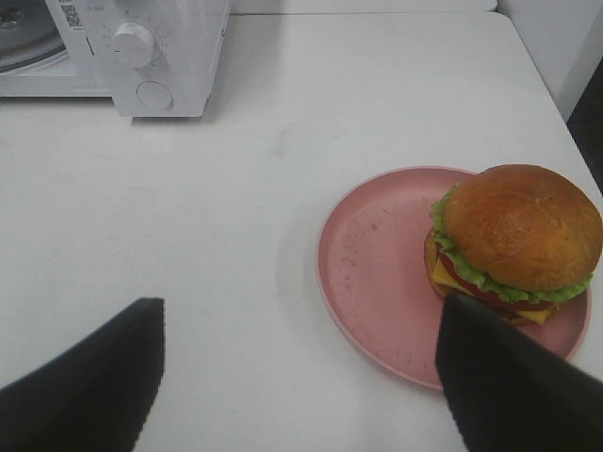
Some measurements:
* **est. distance the spot at (105, 235) to the spot at (146, 313) (cm):** 36.5
* **range to the spot at (83, 201) (cm):** 46.6
* **pink dish (x, y):** (377, 273)
